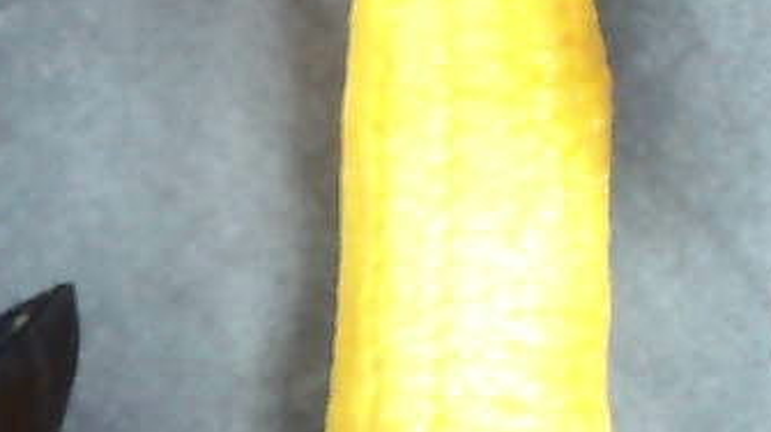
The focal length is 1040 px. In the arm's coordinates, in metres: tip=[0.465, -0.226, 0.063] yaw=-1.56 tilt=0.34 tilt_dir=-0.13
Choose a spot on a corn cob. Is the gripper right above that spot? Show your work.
Corn cob: at (475, 242)
Spot straight below the gripper: (428, 290)
Error right in the picture ≈ 0.007 m
Error up in the picture ≈ 0.007 m
Picture right, in the arm's axes = (cos(yaw), sin(yaw)) = (cos(-1.56), sin(-1.56)) = (0.011, -1.000)
Picture up, in the arm's axes = (-sin(yaw), cos(yaw)) = (1.000, 0.011)
Move = error right × picture right + error up × picture up = 0.007 × (0.011, -1.000) + 0.007 × (1.000, 0.011) = (0.007, -0.007) m
Goal = tip + move = (0.465, -0.226) + (0.007, -0.007) = (0.472, -0.233) m
Length of the move = √(0.007² + (-0.007)²) = 0.010 m
Lined up (within 0.02 m)? 0.010 < 0.02, so yes
